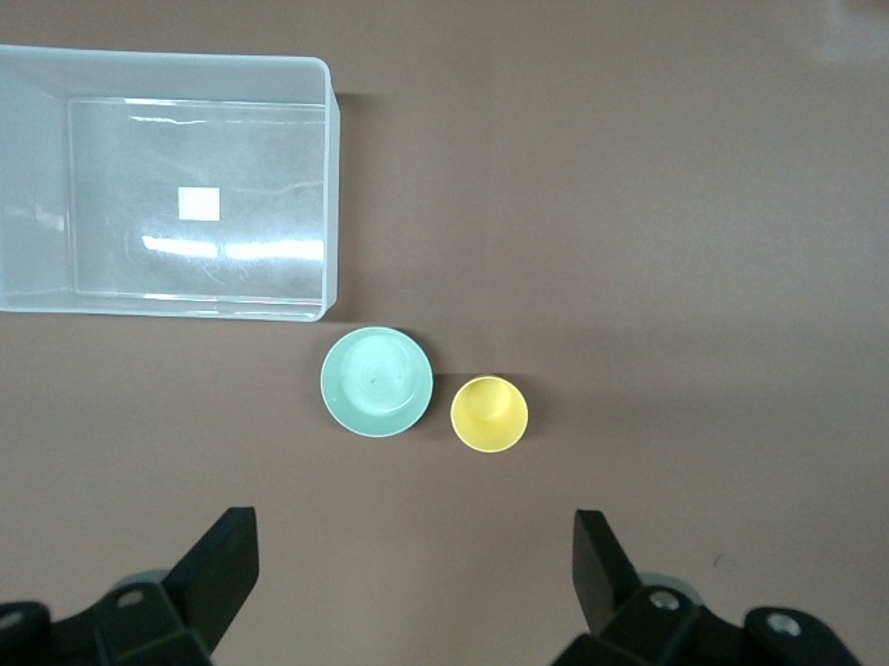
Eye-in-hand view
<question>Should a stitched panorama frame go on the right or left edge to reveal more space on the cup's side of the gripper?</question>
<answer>right</answer>
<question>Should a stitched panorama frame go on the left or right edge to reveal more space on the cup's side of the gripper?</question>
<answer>right</answer>
